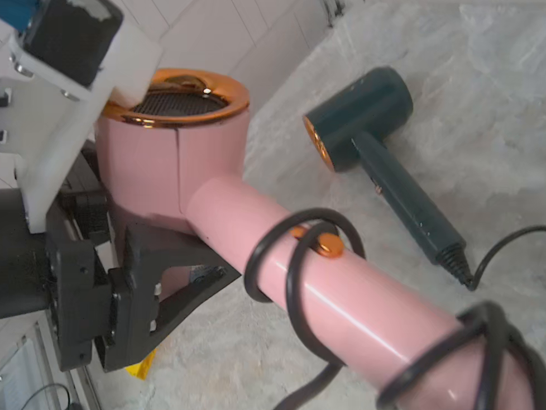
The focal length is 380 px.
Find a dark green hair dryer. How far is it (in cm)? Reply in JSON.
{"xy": [349, 125], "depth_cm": 43.9}
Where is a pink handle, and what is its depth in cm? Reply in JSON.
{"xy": [372, 320], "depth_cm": 13.1}
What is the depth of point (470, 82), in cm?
45.1
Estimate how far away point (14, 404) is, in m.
0.582
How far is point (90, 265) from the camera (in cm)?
16.4
